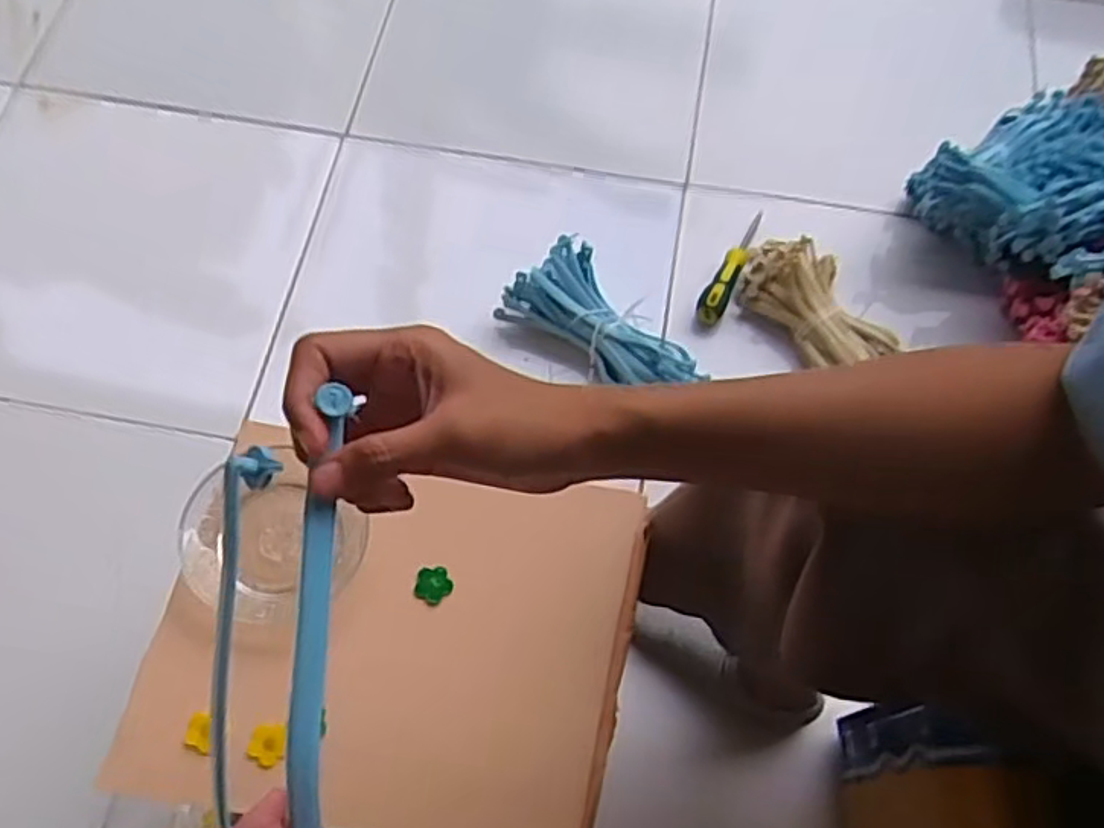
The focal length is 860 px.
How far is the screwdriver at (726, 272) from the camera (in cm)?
91.5
